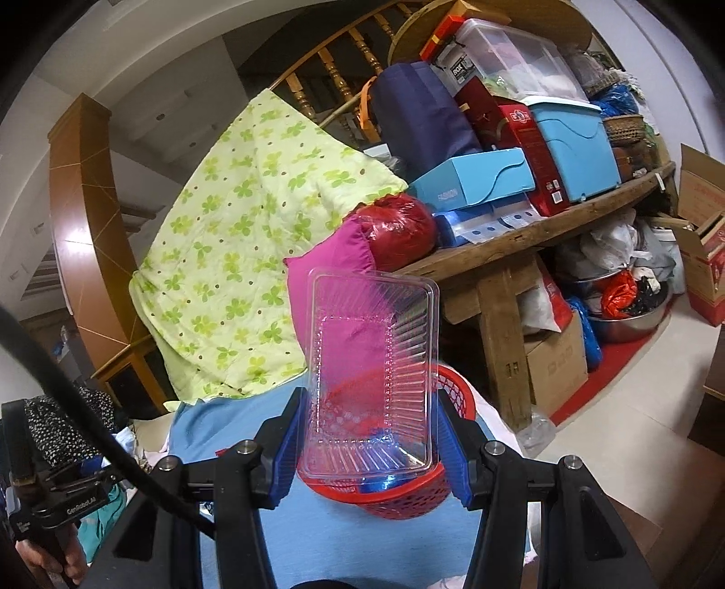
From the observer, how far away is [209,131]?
247.9 centimetres

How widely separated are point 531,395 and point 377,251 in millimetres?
651

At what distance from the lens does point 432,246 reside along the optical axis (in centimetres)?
59.7

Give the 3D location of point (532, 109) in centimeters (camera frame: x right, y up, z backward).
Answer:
(45.2, 57.4, -49.2)

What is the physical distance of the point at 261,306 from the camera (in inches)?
47.98

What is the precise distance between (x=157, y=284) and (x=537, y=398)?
1.74m

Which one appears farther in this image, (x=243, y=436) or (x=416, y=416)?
(x=243, y=436)

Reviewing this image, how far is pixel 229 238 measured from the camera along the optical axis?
3.863ft

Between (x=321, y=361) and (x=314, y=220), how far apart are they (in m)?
0.79

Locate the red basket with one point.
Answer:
[408,499]

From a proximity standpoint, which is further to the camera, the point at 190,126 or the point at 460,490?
the point at 190,126

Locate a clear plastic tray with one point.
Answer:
[369,381]

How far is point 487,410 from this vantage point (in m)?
0.47

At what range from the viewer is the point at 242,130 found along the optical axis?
1.11 meters

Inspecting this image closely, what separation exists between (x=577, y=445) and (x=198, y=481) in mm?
954

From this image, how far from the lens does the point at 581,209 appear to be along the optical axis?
0.54m

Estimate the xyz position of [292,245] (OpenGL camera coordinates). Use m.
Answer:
(-0.267, 0.270, -0.960)

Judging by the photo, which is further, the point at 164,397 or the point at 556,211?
the point at 164,397

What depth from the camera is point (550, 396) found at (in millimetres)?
751
